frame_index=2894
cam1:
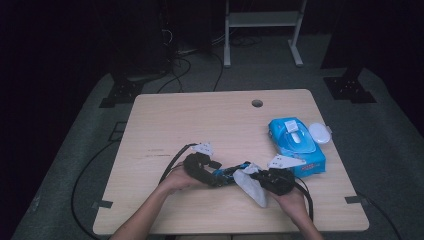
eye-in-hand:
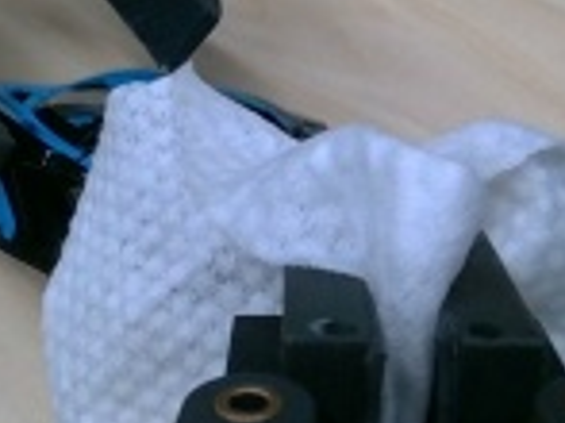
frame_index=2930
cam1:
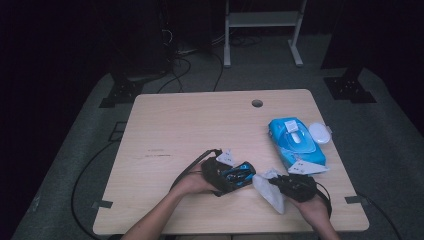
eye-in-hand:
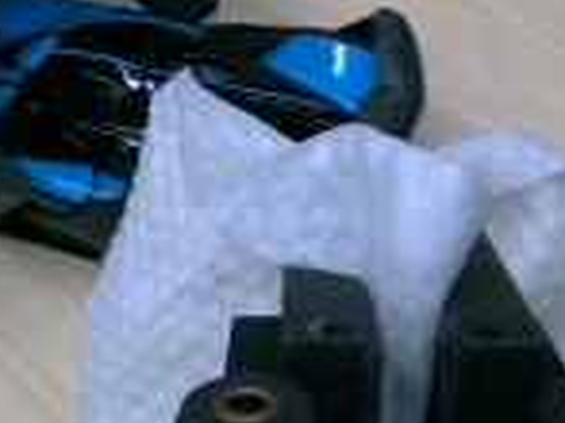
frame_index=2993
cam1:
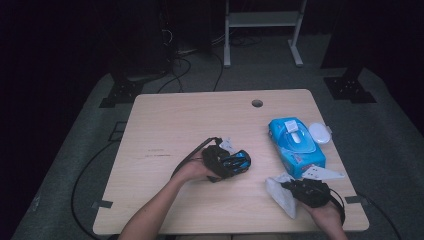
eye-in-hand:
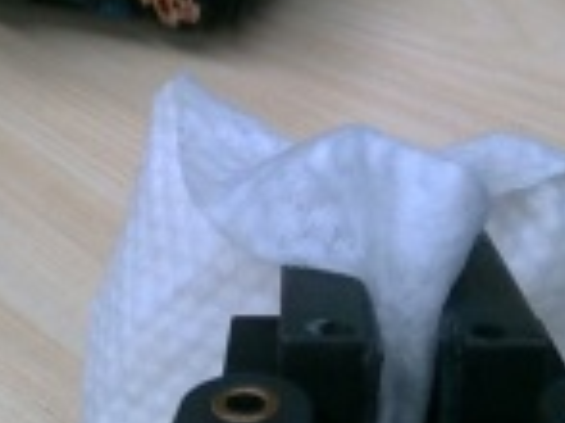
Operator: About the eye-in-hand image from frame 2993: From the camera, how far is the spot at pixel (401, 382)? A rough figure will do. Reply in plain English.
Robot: It's roughly 9 cm from the lens.
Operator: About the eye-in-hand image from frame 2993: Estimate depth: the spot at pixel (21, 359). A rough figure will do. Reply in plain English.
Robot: I'd say 17 cm.
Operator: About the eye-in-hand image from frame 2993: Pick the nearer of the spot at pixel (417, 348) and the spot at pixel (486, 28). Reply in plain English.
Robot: The spot at pixel (417, 348), it seems.
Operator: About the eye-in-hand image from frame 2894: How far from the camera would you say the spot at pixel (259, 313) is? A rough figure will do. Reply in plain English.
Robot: 10 cm, roughly.
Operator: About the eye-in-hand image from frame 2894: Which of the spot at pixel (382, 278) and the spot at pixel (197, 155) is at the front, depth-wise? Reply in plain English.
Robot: The spot at pixel (382, 278), I think.
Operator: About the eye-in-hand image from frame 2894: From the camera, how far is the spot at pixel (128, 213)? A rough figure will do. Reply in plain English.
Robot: Somewhere near 11 cm.
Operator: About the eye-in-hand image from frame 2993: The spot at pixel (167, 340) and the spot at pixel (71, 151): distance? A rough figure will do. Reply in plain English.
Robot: That's roughly 12 cm.
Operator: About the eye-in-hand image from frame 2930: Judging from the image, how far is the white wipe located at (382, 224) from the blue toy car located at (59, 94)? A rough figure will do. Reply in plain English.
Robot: Roughly 12 cm.
